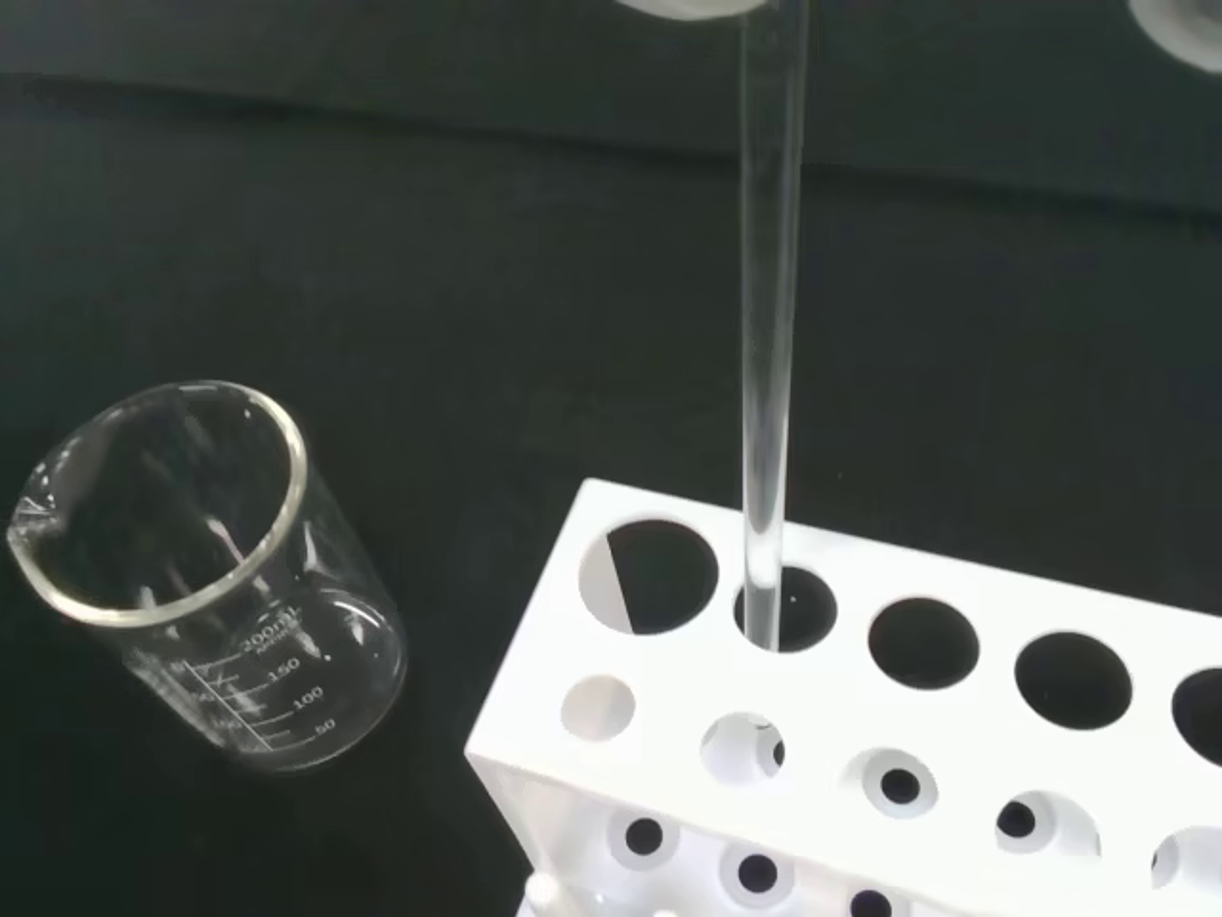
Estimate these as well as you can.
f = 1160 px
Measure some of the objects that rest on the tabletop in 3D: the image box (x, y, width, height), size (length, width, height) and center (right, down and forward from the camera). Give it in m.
1. glass beaker: [8, 382, 399, 390]; [0.069, 0.066, 0.097]; [-0.100, 0.037, 0.316] m

